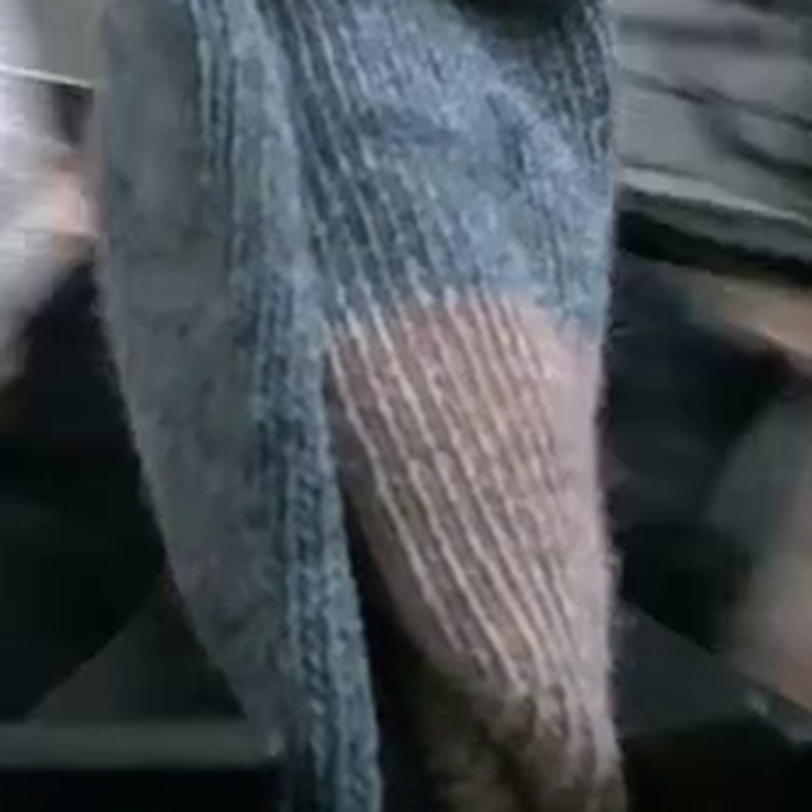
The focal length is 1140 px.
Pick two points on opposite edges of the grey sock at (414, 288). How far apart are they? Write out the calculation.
Real size ≈ 4.0 cm
Edges: (103, 295), (607, 285)
Size in pixels = √((607 - 103)² + (295 - 285)²) = 504 px
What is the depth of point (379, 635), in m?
0.074
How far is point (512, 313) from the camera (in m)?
0.081
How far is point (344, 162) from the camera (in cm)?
8.3
